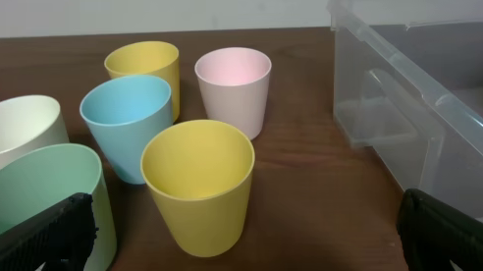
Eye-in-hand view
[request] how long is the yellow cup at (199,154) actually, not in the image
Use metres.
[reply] 0.098 m
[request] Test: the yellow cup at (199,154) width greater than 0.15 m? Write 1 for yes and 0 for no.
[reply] 0
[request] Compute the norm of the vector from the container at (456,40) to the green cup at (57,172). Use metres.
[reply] 0.416 m
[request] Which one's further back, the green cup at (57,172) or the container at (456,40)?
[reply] The container
